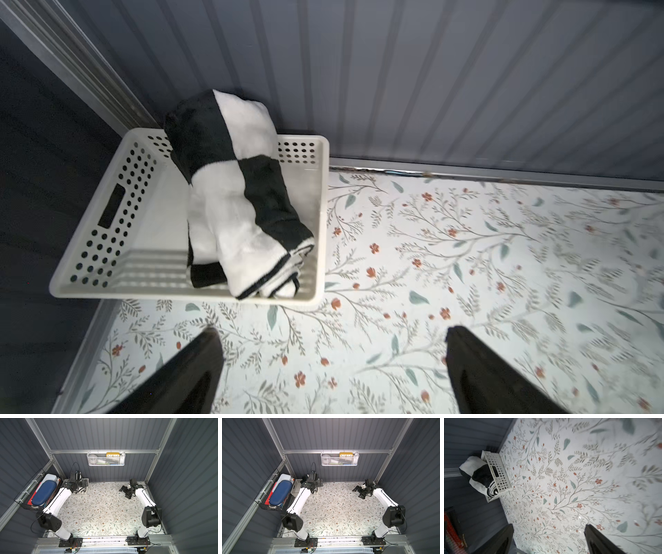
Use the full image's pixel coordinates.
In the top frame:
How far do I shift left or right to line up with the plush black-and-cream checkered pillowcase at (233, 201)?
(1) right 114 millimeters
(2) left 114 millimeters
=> (2) left 114 millimeters
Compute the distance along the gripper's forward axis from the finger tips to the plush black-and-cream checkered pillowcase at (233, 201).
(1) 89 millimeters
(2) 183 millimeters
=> (2) 183 millimeters
